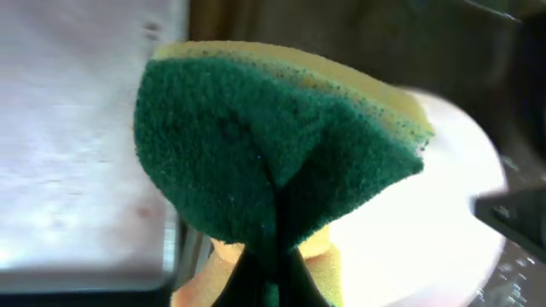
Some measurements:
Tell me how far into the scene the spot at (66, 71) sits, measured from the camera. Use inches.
6.6 inches
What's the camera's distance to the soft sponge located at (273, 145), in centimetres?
7.6 centimetres
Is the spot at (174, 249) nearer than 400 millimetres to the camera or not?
yes
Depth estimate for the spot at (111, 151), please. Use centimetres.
17.6 centimetres
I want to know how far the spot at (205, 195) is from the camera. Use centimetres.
8.3 centimetres
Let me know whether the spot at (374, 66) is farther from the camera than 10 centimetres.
yes
